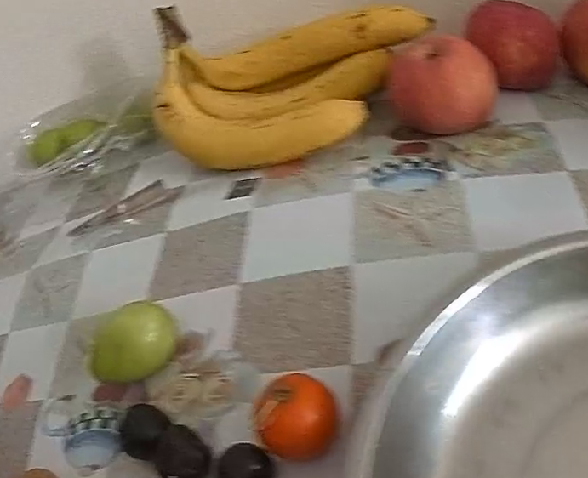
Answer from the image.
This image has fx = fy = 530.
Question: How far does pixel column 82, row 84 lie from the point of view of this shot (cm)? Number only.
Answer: 51.3

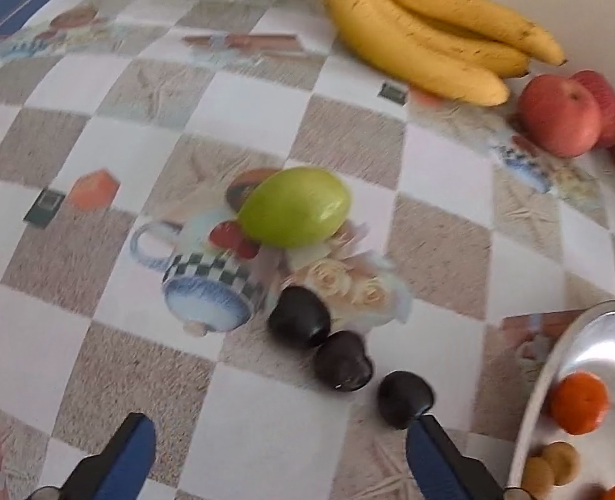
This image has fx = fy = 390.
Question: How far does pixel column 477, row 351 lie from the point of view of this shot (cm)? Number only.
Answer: 19.5

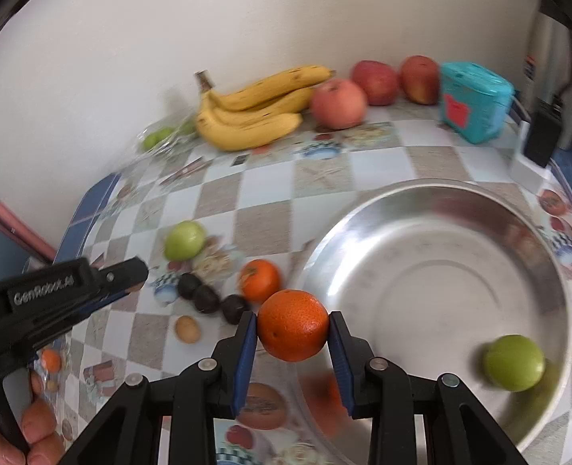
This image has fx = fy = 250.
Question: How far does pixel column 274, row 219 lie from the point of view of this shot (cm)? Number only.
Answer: 25.4

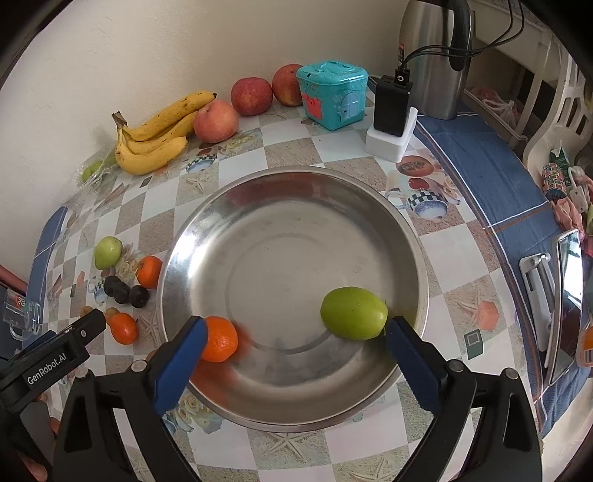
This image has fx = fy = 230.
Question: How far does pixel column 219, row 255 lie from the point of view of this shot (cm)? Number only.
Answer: 22.8

